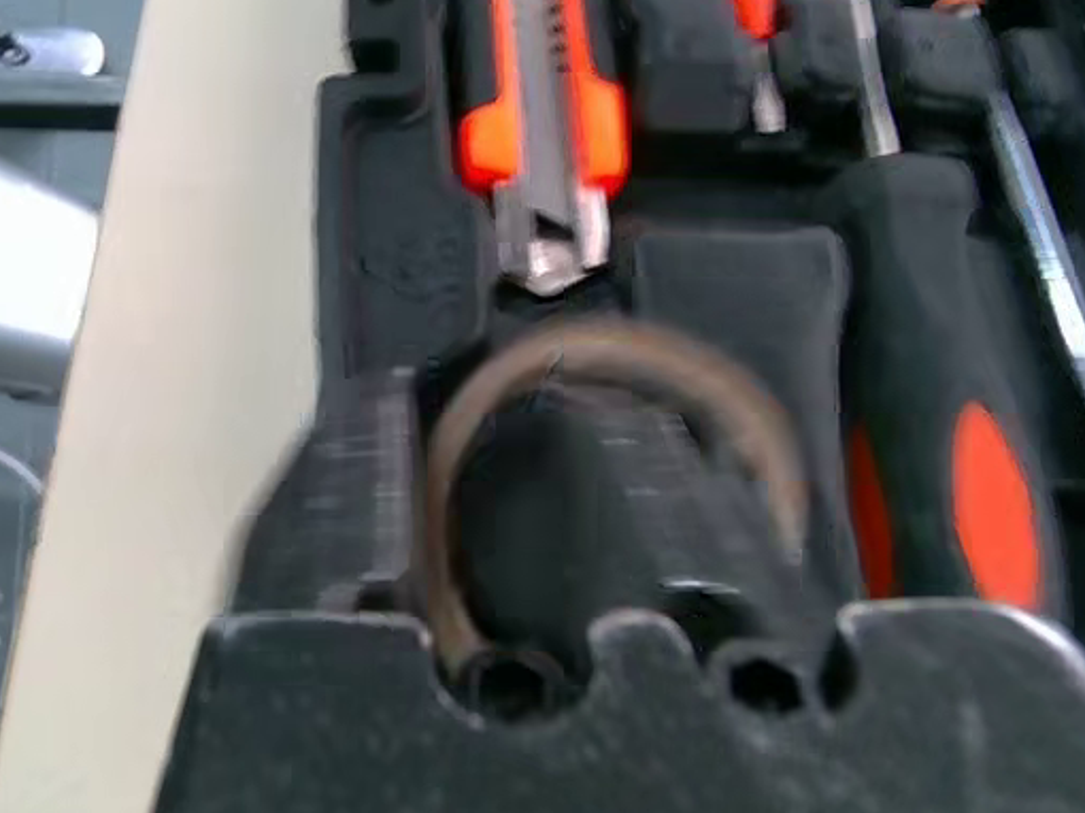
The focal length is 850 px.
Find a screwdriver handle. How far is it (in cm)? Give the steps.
Pixel: (945, 484)
Edge pixels: (849, 409), (1002, 379)
Size in the image = √((1002 − 849)² + (409 − 379)²) = 156 px
Physical size ≈ 2.2 cm
Distance from the camera = focal length × physical size / size in the image = 850 × 2.2 / 156 = 12.0 cm
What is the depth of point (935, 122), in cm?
14.9
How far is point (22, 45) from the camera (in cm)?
100.5
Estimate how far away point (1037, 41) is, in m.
0.152
